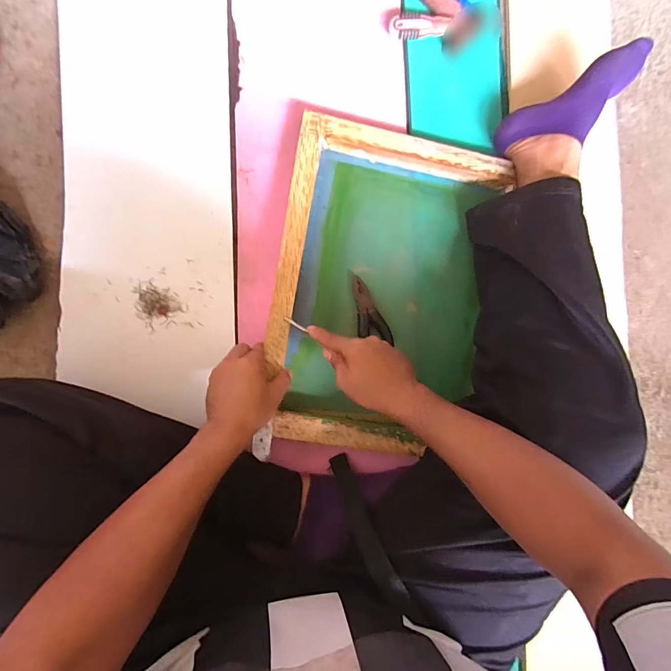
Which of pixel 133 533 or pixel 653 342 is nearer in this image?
pixel 133 533

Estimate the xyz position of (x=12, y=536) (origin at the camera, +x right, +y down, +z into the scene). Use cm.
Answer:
(-30.8, 19.2, 37.1)

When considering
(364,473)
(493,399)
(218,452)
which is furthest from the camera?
(364,473)

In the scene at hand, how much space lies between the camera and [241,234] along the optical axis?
575 mm

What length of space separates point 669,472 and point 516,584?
1.432 feet

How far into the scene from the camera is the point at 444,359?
611 millimetres

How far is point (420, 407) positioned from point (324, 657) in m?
0.239

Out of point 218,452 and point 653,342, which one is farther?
point 653,342

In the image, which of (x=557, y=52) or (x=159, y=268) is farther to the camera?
(x=557, y=52)

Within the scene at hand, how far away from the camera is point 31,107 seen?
0.550 metres

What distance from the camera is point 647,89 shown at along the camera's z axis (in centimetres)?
69.1

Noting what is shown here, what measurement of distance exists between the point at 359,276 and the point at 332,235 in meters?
0.075

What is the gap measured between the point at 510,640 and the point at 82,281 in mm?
680

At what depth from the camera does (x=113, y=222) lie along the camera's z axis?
0.549m

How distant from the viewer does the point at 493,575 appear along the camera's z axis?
408 mm

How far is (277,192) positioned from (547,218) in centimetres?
39.0

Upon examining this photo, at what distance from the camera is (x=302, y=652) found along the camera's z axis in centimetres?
32.3

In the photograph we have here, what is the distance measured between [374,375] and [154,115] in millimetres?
497

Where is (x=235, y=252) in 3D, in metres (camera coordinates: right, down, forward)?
(-0.147, -0.123, 0.574)

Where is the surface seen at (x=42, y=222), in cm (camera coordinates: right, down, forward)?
(-41.3, -15.9, 54.6)

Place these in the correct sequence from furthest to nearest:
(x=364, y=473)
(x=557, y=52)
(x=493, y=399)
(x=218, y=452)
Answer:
(x=557, y=52), (x=364, y=473), (x=493, y=399), (x=218, y=452)

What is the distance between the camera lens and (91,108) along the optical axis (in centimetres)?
55.0

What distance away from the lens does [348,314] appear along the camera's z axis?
0.589 meters
